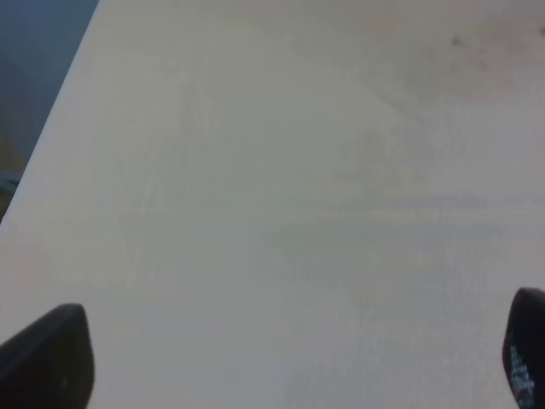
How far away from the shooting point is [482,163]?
41.5 centimetres

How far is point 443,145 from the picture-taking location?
42.7 centimetres

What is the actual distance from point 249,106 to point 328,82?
76 millimetres

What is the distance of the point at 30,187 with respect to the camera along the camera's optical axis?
16.65 inches

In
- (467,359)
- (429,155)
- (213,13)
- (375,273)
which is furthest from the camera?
(213,13)

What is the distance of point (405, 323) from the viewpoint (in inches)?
13.80

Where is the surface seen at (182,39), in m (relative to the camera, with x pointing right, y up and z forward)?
(-0.087, 0.158, 0.507)

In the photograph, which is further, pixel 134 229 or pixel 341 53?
pixel 341 53

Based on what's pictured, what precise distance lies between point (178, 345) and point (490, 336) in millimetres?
206

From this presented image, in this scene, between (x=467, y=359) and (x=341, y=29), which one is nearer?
(x=467, y=359)

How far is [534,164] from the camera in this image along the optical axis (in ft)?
1.353

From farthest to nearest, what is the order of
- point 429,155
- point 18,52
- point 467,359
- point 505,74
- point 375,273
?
1. point 18,52
2. point 505,74
3. point 429,155
4. point 375,273
5. point 467,359

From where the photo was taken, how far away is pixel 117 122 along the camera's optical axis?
456 millimetres

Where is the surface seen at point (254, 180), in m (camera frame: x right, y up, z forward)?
(-0.014, 0.017, 0.418)

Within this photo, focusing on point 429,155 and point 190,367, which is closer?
point 190,367

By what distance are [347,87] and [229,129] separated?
0.114m

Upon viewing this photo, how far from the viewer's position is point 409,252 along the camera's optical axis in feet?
1.239

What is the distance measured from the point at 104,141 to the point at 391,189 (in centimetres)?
24.4

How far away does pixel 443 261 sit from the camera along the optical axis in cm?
37.3

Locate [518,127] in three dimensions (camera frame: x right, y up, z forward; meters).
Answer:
(0.204, 0.061, 0.432)

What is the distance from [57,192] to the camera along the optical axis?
0.419m

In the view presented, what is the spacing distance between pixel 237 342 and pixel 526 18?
0.409m

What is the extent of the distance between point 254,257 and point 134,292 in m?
0.088
